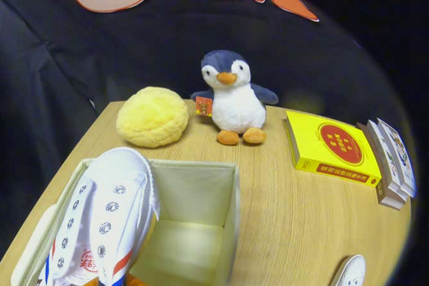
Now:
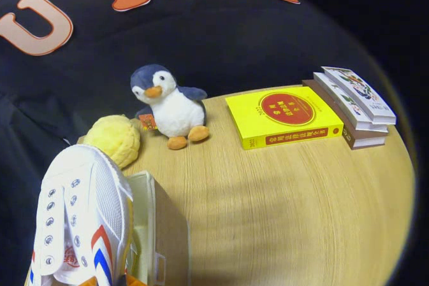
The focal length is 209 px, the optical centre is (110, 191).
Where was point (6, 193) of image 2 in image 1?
[11, 143]
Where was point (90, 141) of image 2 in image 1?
[135, 106]
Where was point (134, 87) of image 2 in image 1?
[207, 66]
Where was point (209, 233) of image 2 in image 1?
[242, 245]
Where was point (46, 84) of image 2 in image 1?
[94, 39]
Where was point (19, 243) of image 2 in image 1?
[10, 196]
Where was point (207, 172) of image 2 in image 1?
[254, 178]
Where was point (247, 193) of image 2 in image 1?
[287, 213]
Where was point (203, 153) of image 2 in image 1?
[254, 157]
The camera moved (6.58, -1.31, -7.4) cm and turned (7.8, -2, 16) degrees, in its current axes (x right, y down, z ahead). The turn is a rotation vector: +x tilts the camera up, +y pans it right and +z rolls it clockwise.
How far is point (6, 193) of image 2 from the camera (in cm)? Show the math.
Match in image 1: (11, 143)
Lens distortion: too large to triangulate
Depth by eye ≈ 89.9 cm
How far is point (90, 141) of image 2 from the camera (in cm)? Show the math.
Match in image 1: (135, 106)
Lens distortion: too large to triangulate
Depth by eye ≈ 48.5 cm
